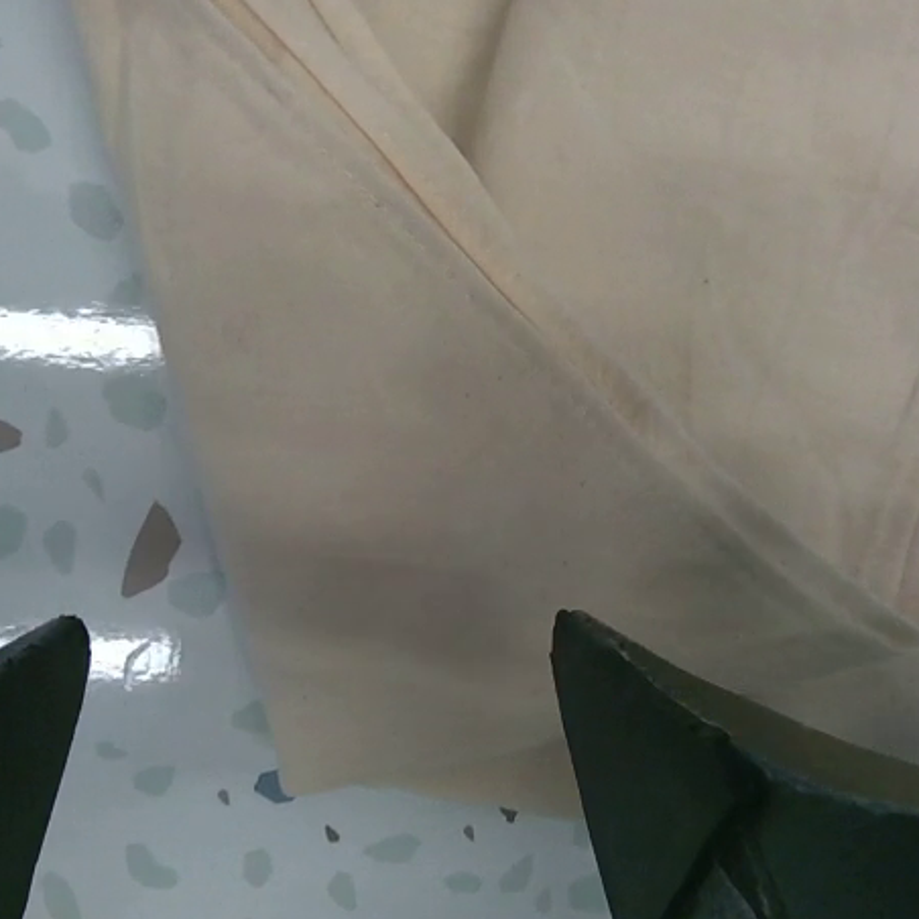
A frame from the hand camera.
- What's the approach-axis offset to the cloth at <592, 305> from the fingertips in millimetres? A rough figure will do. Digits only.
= 104
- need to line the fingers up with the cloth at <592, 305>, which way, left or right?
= right
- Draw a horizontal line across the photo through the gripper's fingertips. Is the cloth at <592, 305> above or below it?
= above
